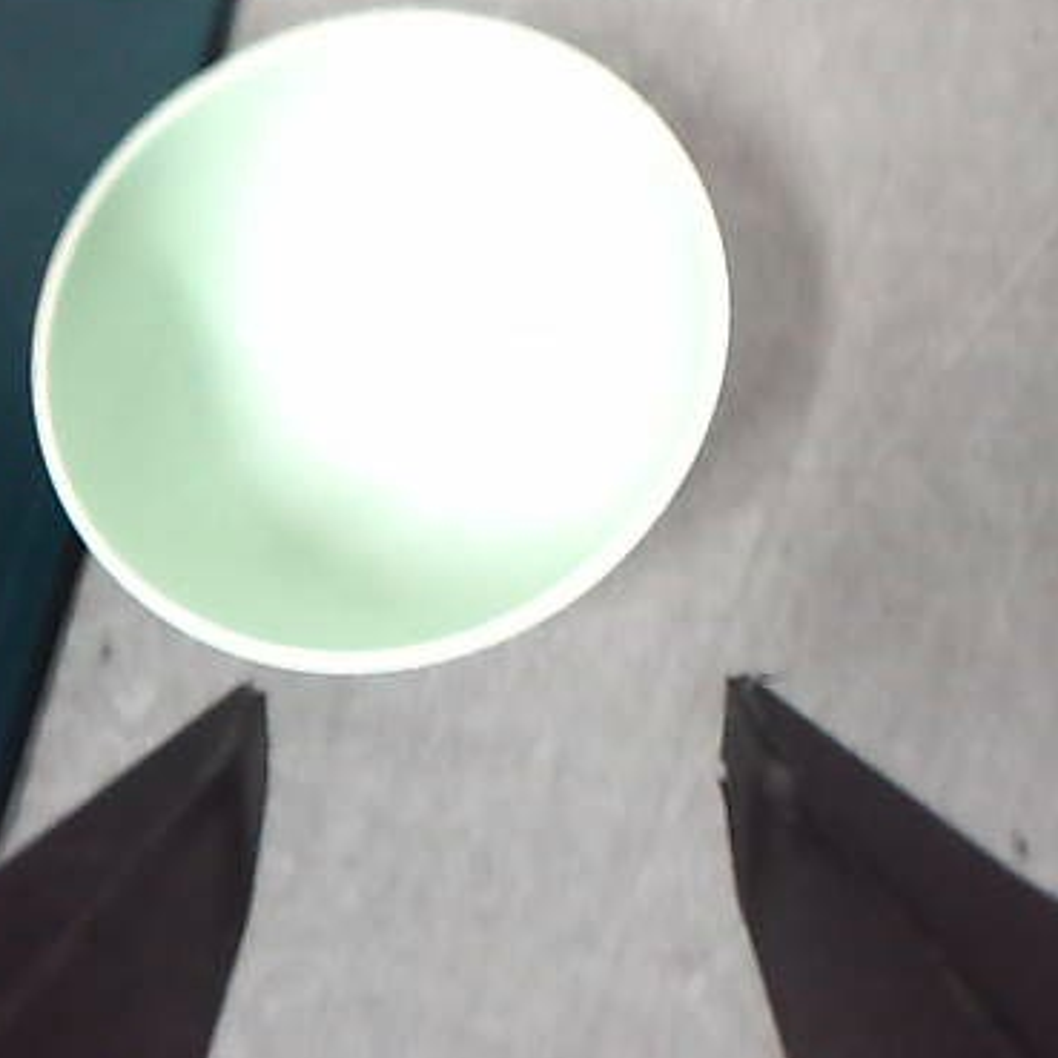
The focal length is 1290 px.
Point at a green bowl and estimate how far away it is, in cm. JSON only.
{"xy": [379, 351], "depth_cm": 30.9}
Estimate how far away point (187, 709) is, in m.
0.29
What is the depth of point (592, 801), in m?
0.27
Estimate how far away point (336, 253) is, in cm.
31.7
